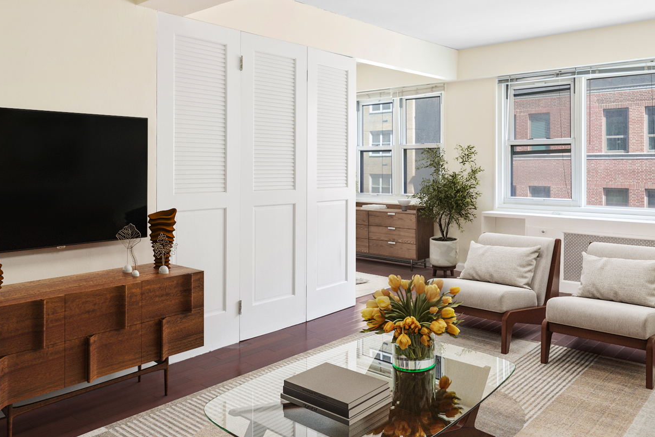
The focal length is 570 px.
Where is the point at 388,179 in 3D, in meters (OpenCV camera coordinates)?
(0.85, -0.57, 7.76)

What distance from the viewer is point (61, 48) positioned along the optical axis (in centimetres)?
322

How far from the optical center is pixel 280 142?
4.50 m

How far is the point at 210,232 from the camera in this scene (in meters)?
4.05

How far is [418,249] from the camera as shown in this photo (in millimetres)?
6852

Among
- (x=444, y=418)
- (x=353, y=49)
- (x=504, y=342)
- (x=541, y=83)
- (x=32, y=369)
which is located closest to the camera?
(x=444, y=418)

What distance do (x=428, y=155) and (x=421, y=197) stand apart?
2.22 feet

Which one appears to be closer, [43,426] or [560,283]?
[43,426]

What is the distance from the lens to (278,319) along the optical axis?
460 cm

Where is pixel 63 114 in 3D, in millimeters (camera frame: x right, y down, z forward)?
(-1465, -595, 3208)

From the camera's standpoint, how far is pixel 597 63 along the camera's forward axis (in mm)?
5386

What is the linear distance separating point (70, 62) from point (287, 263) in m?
2.20

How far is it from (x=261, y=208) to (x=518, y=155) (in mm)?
3373

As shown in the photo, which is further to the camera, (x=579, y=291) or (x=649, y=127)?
(x=649, y=127)

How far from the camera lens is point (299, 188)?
15.4ft

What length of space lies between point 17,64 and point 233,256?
6.11 ft

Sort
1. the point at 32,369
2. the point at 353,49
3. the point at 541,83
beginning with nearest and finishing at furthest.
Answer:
the point at 32,369
the point at 353,49
the point at 541,83

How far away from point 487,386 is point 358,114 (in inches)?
237

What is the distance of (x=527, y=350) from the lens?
400 cm

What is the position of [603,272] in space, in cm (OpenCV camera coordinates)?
(191, 36, 392)

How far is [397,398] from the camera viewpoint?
2363 mm

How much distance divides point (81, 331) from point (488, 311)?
2608 millimetres

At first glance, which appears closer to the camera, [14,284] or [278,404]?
[278,404]
